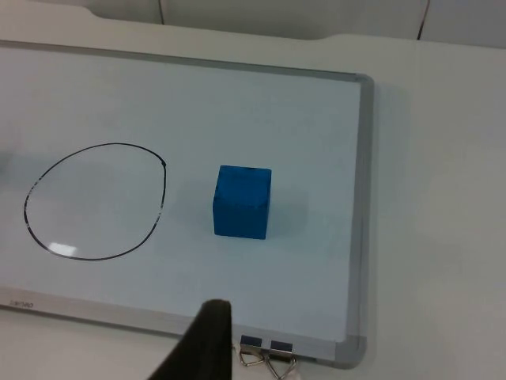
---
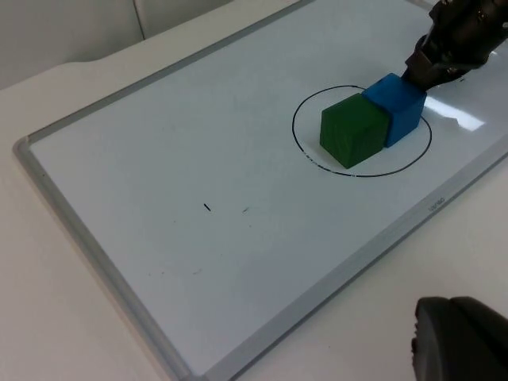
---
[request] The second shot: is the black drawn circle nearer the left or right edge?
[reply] right
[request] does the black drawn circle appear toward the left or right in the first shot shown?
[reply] left
